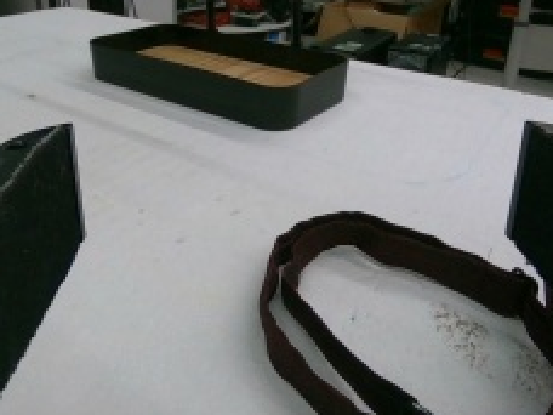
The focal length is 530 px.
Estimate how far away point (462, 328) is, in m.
0.18
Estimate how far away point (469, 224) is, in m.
0.24
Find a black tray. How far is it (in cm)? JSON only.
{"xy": [272, 100], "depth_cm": 33.3}
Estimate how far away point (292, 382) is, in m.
0.16
